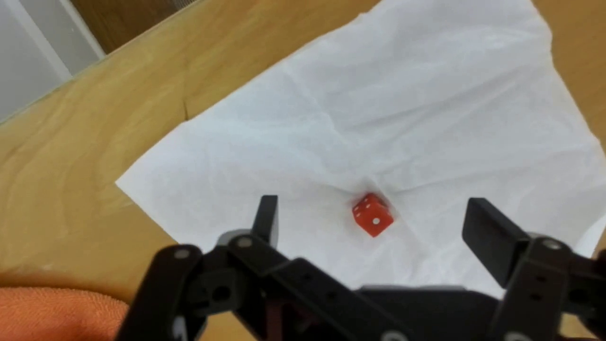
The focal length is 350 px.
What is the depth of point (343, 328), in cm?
7.2
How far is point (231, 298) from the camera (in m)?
0.115
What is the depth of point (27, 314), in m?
0.198
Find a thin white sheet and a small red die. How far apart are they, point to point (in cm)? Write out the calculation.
Thin white sheet: at (449, 109), depth ≈ 17.5 cm
Small red die: at (372, 216), depth ≈ 18.4 cm
Gap in the image plane ≈ 6.7 cm
Depth gap = 18.4 − 17.5 = 0.9 cm
Distance = √(gap in the image plane² + depth gap²) = √(6.7² + 0.9²) = 6.8 cm
